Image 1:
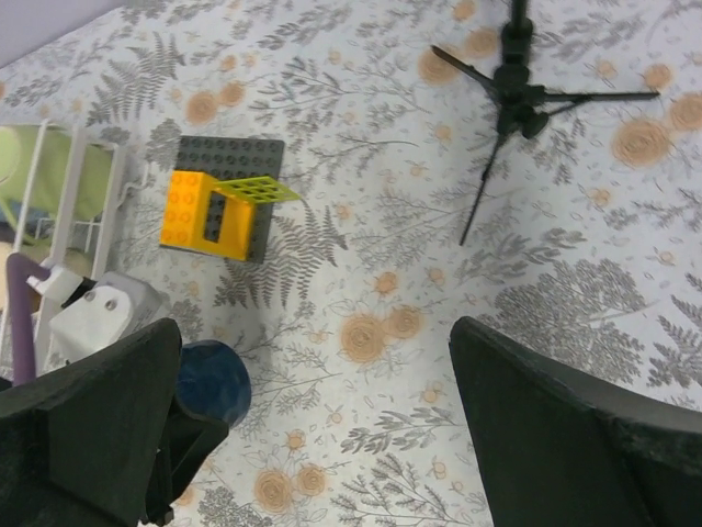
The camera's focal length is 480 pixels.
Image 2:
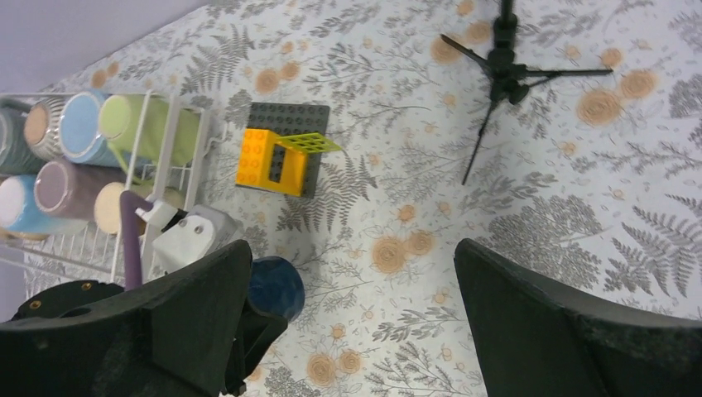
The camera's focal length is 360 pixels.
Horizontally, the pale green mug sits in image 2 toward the left.
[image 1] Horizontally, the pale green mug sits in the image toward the left.
